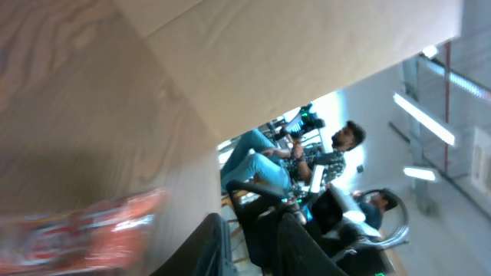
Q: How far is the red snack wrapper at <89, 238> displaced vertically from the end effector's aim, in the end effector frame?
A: down: 13.9 centimetres
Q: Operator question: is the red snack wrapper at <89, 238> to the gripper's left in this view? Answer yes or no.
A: yes
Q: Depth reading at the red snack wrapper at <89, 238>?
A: about 26.2 centimetres
